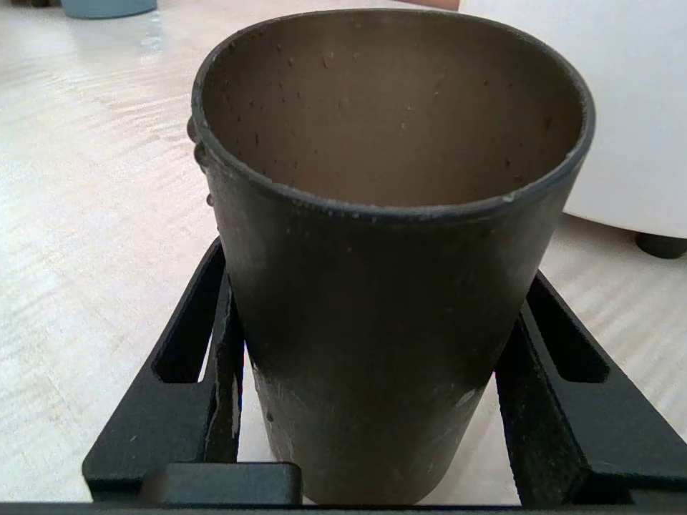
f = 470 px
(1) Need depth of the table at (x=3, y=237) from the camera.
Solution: I'd estimate 241 mm.
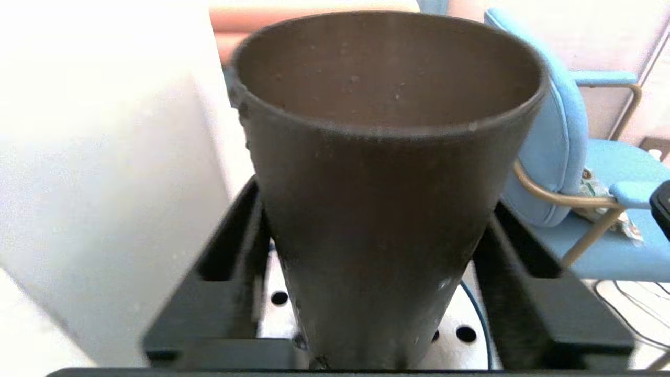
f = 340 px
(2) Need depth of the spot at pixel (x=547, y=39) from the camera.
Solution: I'd estimate 907 mm.
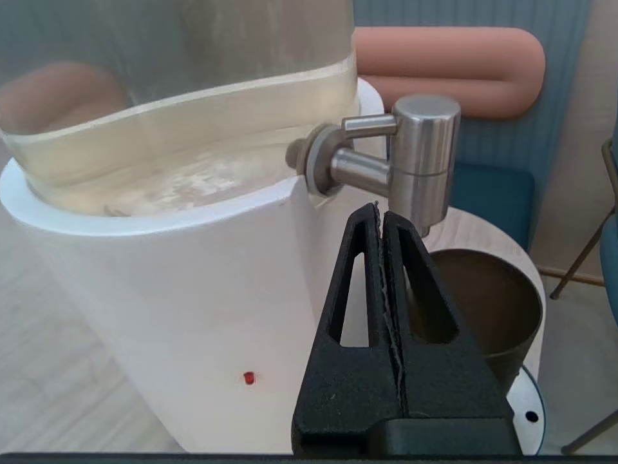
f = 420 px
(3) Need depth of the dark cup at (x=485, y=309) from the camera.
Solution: I'd estimate 268 mm.
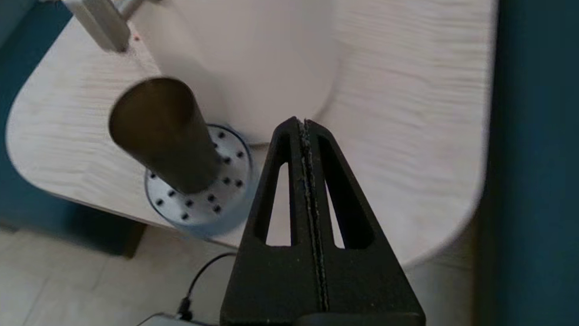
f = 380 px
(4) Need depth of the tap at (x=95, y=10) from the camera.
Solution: I'd estimate 227 mm.
